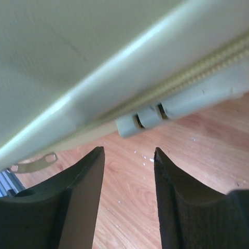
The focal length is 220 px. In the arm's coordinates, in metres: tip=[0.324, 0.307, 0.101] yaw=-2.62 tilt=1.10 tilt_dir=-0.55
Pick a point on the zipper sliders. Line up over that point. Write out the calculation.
Zipper sliders: pixel (149, 117)
Where the gripper would land: (188, 146)
Offset right in the picture ≈ 0.034 m (measured parallel to the ground, though from here the point appears left of the landing spot)
Offset up in the picture ≈ 0.022 m
Picture right, in the arm's axes = (cos(yaw), sin(yaw)) = (cos(-2.62), sin(-2.62)) = (-0.867, -0.498)
Picture up, in the arm's axes = (-sin(yaw), cos(yaw)) = (0.498, -0.867)
Move = offset right · picture right + offset up · picture up = 0.034 · (-0.867, -0.498) + 0.022 · (0.498, -0.867) = (-0.019, -0.036) m
Target = tip + move = (0.324, 0.307) + (-0.019, -0.036) = (0.305, 0.271) m
Distance to move = √((-0.019)² + (-0.036)²) = 0.041 m
Lined up already (within 0.02 m)? 0.041 ≥ 0.02, so no
